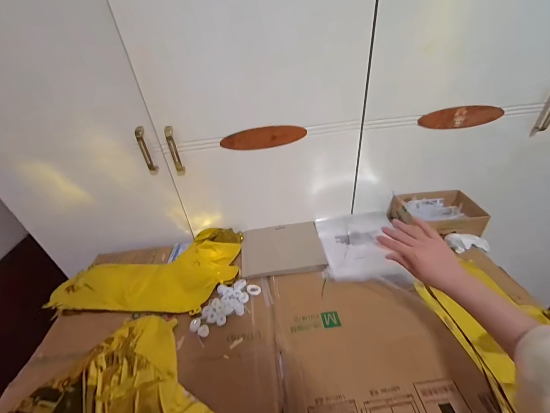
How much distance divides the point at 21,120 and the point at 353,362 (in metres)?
0.91

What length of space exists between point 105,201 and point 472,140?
4.645 ft

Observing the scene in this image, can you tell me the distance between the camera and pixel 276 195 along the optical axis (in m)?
0.72

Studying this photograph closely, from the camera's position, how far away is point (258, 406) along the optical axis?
413 mm

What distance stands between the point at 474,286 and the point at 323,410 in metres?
0.30

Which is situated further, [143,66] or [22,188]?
[22,188]

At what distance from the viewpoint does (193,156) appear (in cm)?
62.6

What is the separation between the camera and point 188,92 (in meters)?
0.61

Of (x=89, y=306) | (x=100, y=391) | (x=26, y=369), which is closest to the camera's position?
(x=100, y=391)

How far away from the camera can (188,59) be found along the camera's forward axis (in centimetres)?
60.5

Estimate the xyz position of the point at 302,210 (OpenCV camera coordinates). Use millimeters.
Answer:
(79, 10, 738)

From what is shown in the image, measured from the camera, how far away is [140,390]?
431 millimetres

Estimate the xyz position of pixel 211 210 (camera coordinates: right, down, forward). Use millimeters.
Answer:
(-169, 9, 688)

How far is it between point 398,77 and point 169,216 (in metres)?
0.67

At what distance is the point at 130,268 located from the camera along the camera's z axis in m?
0.67

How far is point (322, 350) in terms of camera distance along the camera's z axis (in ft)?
1.52

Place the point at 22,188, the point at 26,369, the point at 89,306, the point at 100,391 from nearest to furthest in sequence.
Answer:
the point at 100,391, the point at 26,369, the point at 89,306, the point at 22,188

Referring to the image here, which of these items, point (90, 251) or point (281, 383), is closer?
point (281, 383)

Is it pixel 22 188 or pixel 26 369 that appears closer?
pixel 26 369

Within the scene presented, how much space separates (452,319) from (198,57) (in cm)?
78.7

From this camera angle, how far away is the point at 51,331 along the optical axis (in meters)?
0.55

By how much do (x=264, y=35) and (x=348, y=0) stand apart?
0.20m

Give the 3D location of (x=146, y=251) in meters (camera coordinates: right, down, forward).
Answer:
(-0.366, 0.128, 0.730)
